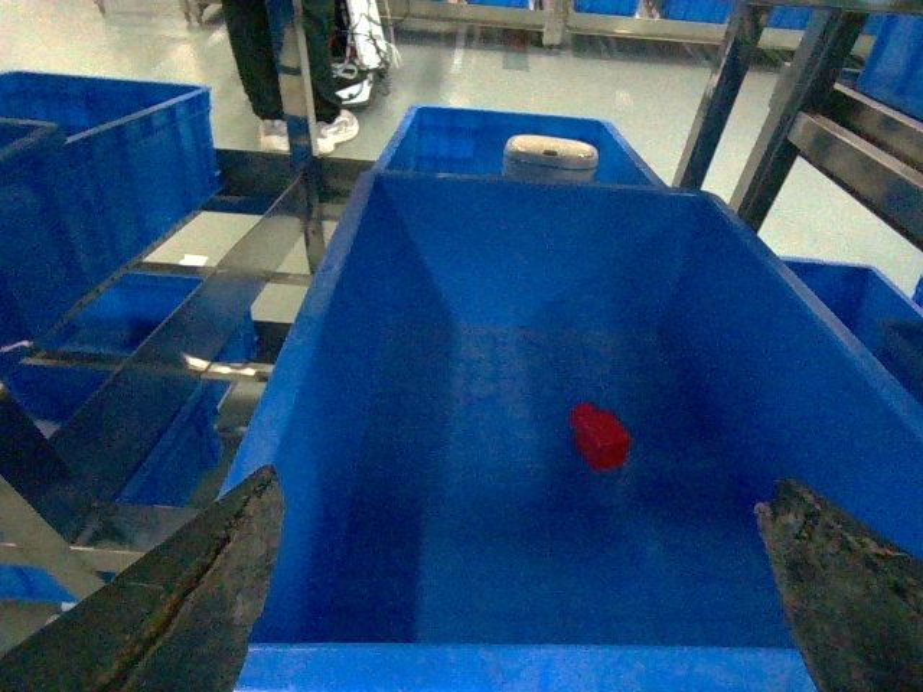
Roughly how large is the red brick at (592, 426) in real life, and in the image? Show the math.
Physical span: about 6.4 cm
Endpoints: (577, 404), (620, 466)
Span in pixels = sqrt((620 - 577)^2 + (466 - 404)^2) = 75 px
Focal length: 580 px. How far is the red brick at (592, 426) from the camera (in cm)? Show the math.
Distance = focal length * physical span / span in pixels = 580 * 6.4 / 75 = 49.5 cm
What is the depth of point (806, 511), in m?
0.089
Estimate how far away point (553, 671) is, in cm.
19.0
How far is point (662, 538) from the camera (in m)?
0.445
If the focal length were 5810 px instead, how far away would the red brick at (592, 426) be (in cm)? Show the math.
Distance = focal length * physical span / span in pixels = 5810 * 6.4 / 75 = 495.8 cm
